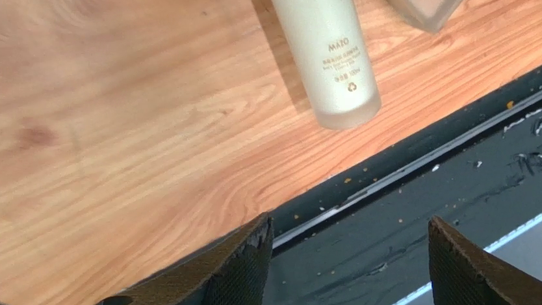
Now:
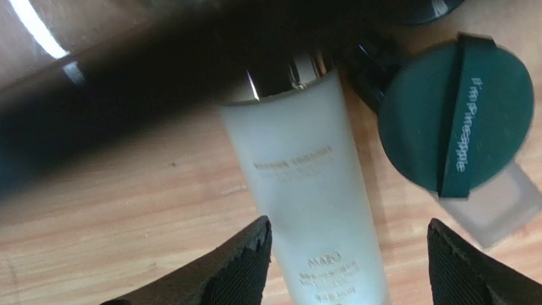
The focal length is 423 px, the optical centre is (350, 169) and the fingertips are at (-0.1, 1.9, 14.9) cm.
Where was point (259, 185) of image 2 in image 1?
out of view
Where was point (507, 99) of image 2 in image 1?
out of view
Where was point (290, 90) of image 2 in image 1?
out of view
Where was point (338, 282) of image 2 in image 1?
[349, 63]
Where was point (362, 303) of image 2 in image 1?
[364, 83]
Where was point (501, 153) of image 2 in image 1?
out of view
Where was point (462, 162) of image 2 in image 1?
out of view
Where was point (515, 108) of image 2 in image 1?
out of view
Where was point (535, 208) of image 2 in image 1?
out of view
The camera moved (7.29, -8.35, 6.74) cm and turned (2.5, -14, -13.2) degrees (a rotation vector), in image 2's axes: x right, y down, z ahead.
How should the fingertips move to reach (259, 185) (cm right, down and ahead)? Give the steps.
Same point in image 1: out of view, so can't triangulate
Depth by eye ≈ 14.3 cm
Right of the camera = (x - centre x) * depth / focal length = (259 - 350) * 14.3 / 423 = -3.1 cm
Down from the camera = (y - centre y) * depth / focal length = (185 - 169) * 14.3 / 423 = 0.5 cm
From the fingertips = (right, down, depth) - fingertips = (-3.1, 0.5, 14.3) - (-0.1, 1.9, 14.9) = (-3.0, -1.4, -0.6) cm
Between the fingers? maybe
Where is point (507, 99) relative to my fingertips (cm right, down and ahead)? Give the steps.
Same point in image 1: out of view, so can't triangulate
Depth by eye ≈ 12.9 cm
Right of the camera = (x - centre x) * depth / focal length = (507 - 350) * 12.9 / 423 = 4.8 cm
Down from the camera = (y - centre y) * depth / focal length = (99 - 169) * 12.9 / 423 = -2.1 cm
From the fingertips = (right, down, depth) - fingertips = (4.8, -2.1, 12.9) - (-0.1, 1.9, 14.9) = (4.9, -4.0, -2.0) cm
Between the fingers? no
